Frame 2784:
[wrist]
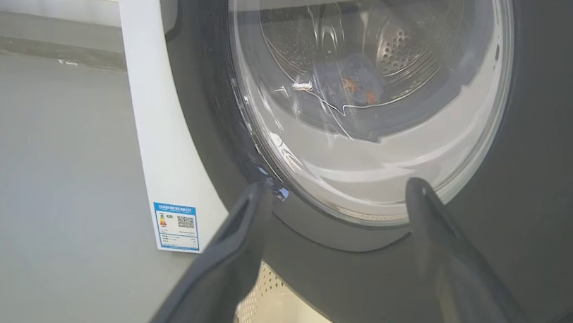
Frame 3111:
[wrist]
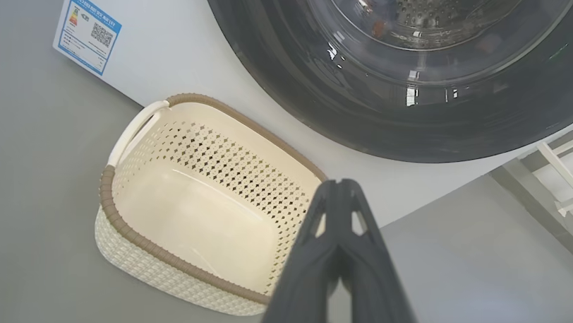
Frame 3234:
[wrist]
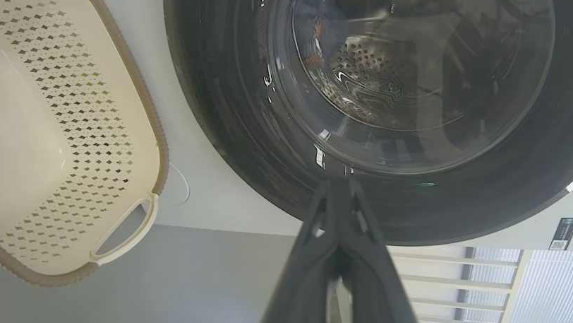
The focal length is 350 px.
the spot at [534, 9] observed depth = 27.1 cm
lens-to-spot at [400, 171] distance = 39.2 cm
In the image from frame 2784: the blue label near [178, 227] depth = 60.6 cm
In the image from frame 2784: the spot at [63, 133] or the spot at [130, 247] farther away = the spot at [63, 133]
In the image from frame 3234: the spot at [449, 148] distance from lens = 36.7 cm
